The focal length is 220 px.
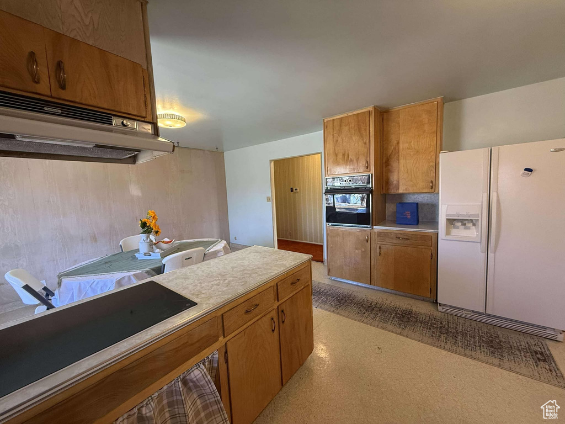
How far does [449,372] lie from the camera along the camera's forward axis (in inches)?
63.7

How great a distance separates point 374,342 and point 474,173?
1808 mm

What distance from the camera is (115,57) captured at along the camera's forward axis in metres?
1.20

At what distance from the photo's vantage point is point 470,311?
223 cm

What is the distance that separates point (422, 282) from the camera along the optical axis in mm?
2525

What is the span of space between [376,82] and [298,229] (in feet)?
13.7

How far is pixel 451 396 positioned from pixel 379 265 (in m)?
1.45

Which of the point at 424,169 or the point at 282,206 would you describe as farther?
the point at 282,206

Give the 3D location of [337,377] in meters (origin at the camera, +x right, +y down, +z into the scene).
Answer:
(0.40, 1.22, 1.62)

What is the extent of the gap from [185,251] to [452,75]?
115 inches

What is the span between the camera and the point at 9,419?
54 cm

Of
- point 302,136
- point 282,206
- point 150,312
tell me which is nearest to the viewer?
point 150,312

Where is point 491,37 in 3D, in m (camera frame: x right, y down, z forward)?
(1.45, -1.21, 1.53)

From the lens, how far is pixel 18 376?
653 millimetres

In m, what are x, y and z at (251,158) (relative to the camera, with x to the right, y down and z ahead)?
(-0.66, -1.16, 4.76)

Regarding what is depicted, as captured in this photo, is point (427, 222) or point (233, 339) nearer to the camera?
point (233, 339)

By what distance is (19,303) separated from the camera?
110 inches

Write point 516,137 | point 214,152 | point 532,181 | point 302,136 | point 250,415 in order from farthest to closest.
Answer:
point 214,152 → point 302,136 → point 516,137 → point 532,181 → point 250,415

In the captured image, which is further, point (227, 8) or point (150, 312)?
point (227, 8)

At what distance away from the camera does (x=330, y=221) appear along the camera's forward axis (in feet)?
10.1

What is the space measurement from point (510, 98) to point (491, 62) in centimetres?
88

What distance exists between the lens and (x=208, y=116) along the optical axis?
289 cm

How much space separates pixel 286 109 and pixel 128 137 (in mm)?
1979
